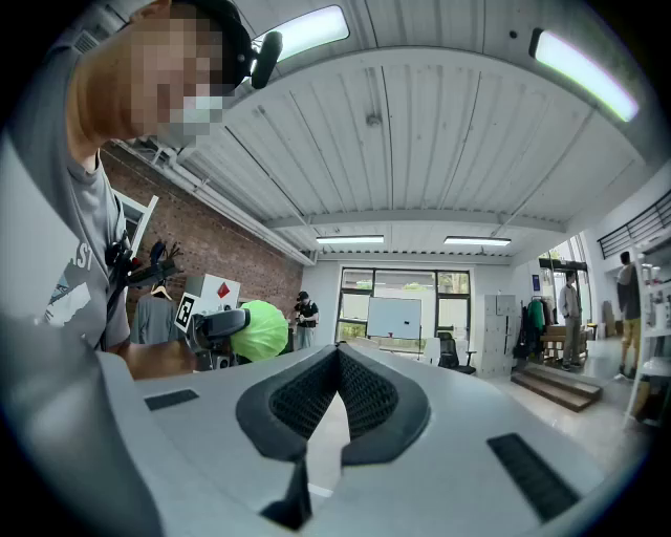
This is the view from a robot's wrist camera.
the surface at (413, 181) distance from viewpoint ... 168 centimeters
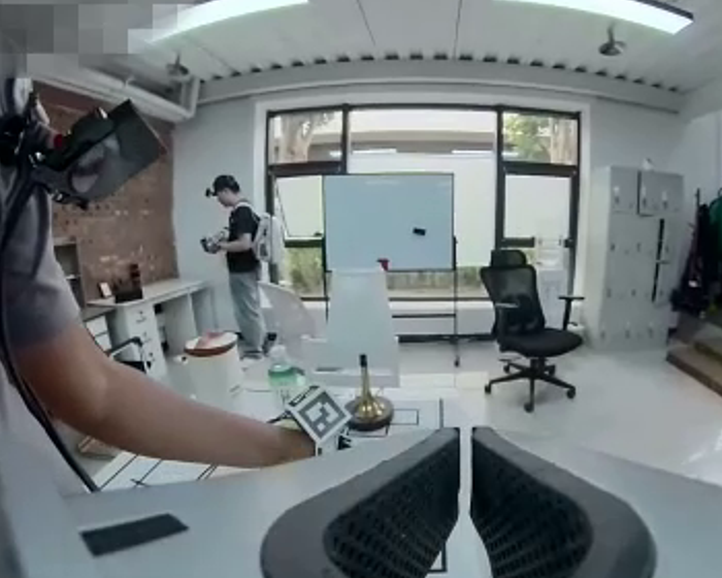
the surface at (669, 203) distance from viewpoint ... 196 centimeters
